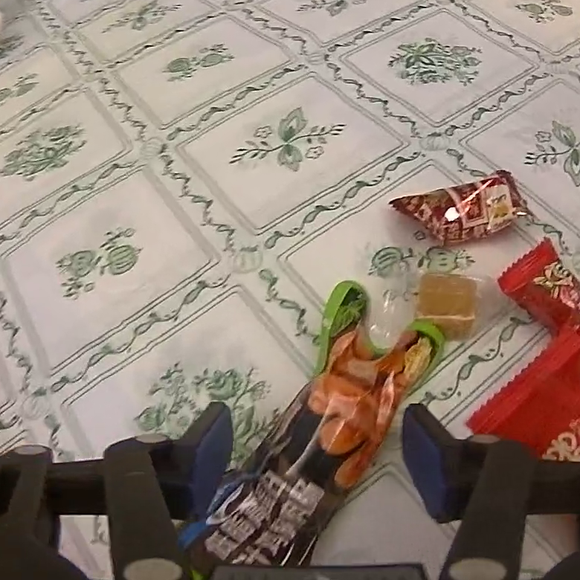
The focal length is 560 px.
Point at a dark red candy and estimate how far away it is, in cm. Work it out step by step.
Pixel: (461, 206)
Edges: (453, 186), (467, 242)
Size in the image = sqrt((467 - 453)^2 + (242 - 186)^2) = 58 px
Real size: about 2.2 cm
Depth = focal length * real size / size in the image = 560 * 2.2 / 58 = 21.2 cm
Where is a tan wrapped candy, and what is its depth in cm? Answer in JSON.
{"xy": [445, 303], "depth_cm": 18.6}
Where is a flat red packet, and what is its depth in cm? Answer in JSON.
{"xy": [568, 412], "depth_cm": 14.8}
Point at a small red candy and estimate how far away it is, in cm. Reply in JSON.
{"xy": [550, 288], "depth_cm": 17.5}
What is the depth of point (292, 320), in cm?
20.0
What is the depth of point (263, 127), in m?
0.26
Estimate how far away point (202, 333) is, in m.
0.20
